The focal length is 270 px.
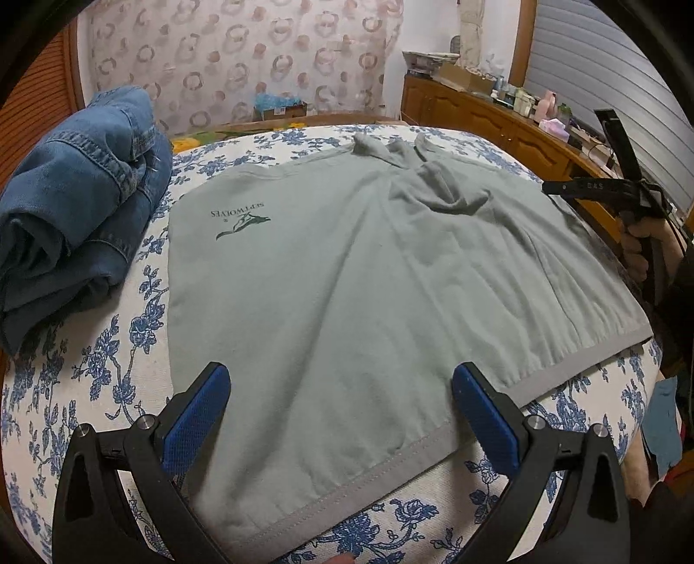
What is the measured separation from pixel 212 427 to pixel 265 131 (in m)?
1.226

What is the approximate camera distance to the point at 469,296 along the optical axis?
0.485 feet

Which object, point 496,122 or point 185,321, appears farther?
point 496,122

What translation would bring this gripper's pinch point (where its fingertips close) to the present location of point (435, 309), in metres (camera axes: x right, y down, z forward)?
(0.052, -0.025, 0.010)

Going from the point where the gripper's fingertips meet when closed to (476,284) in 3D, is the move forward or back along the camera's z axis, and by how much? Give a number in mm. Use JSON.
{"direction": "forward", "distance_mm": 23}

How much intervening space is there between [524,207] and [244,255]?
25.7 cm

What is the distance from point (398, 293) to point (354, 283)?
0.083 ft

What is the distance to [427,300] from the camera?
0.472 ft

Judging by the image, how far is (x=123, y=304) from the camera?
0.421ft

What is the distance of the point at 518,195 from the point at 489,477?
10.92 inches

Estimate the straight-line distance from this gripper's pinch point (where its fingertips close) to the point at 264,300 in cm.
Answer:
5.0

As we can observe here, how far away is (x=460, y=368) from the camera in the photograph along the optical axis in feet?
0.336

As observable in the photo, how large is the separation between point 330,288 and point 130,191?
0.152 metres

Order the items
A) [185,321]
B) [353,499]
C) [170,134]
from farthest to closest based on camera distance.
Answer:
[170,134]
[185,321]
[353,499]

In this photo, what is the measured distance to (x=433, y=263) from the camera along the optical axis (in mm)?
162

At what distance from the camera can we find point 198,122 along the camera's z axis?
141.4 centimetres

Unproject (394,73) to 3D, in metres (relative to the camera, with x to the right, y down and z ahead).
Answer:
(0.410, -1.671, 1.524)

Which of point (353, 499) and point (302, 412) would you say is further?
point (302, 412)

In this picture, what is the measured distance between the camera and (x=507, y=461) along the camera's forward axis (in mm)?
56

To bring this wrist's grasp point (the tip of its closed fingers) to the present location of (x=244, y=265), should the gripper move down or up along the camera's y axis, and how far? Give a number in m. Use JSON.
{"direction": "up", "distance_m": 0.050}

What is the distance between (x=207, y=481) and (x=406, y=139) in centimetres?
38.8

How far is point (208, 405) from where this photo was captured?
0.277 ft

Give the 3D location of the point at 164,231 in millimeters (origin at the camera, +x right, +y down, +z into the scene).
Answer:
(-136, -47, 172)

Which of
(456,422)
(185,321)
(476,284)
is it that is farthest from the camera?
(476,284)

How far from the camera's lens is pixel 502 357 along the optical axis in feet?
0.403

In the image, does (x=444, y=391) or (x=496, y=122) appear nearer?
(x=444, y=391)

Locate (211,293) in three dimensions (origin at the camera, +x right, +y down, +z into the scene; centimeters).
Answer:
(-7.2, 0.1, 13.8)
